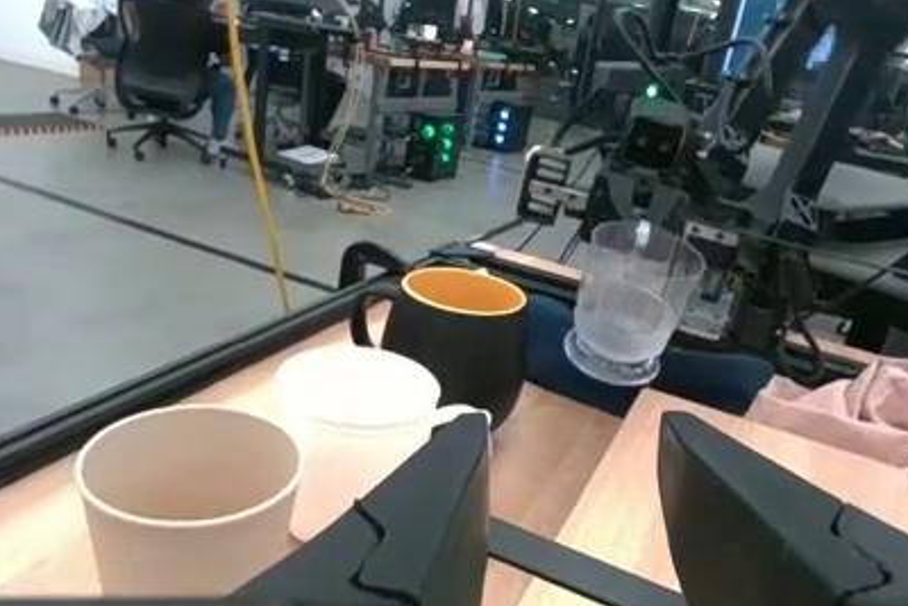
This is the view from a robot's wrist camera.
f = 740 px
### Under the rule 'ignore the beige cup near x=189, y=473 unless it is the farther of it and the dark mug near x=455, y=316 from the lens', is the beige cup near x=189, y=473 ignored?
yes

### If the aim is to nudge the beige cup near x=189, y=473 so it ends up nearer the white mug near x=359, y=393, should the gripper contact the beige cup near x=189, y=473 on its left or right side from the camera's perspective?
left

### First claim: the dark mug near x=455, y=316 is nearer the camera than the beige cup near x=189, y=473. Second claim: the beige cup near x=189, y=473 is nearer the camera than the dark mug near x=455, y=316. Which is false, the first claim or the second claim?
the first claim

### If a bug swapped left and right in a detector, which object would it wrongly call the right one, the dark mug near x=455, y=316 or the beige cup near x=189, y=473?
the beige cup

